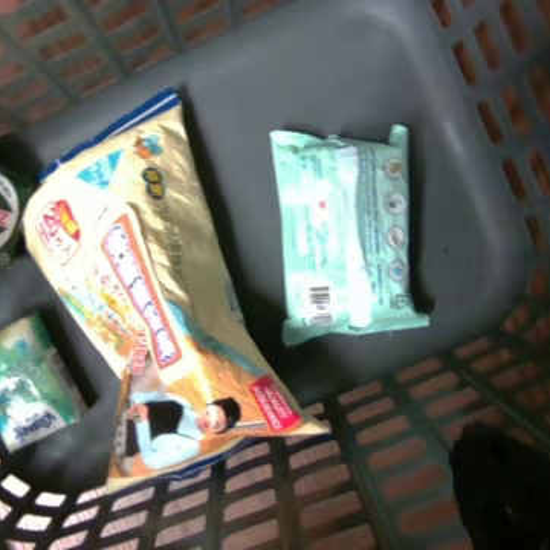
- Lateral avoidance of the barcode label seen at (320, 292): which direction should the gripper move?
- left
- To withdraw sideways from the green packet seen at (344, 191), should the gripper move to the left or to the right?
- left
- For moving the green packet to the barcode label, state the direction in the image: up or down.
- down
